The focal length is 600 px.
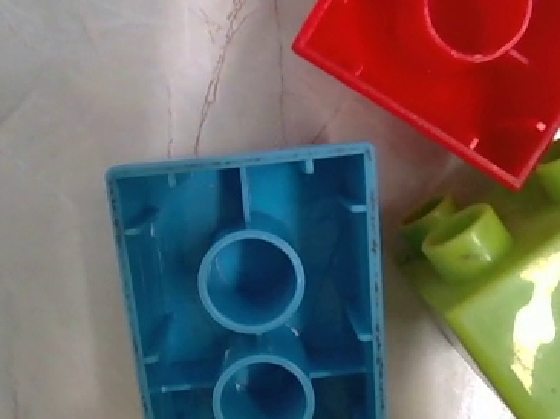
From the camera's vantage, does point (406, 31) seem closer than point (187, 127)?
Yes

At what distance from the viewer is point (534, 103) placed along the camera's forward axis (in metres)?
0.072

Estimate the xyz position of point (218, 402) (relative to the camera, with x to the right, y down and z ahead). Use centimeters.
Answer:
(-0.8, 2.4, 7.2)

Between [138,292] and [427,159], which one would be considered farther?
[427,159]

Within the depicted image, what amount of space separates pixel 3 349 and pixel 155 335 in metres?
0.037

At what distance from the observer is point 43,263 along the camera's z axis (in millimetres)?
95

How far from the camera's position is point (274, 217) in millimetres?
84

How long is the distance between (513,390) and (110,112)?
0.068 m

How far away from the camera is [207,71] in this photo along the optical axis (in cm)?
9.2

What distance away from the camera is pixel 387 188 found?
94 millimetres

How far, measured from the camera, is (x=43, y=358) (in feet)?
0.318

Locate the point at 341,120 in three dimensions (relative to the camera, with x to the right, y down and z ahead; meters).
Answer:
(0.010, -0.014, 0.093)

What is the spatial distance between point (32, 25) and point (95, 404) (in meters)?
0.061

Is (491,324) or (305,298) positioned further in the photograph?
(305,298)

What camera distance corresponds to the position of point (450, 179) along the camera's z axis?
0.310 ft

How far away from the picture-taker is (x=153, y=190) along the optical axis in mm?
78

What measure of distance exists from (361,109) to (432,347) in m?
0.040

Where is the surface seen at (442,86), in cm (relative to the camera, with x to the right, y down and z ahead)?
(2.0, -1.5, 7.3)

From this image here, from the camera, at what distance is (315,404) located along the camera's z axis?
84 millimetres

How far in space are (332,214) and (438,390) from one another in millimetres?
38
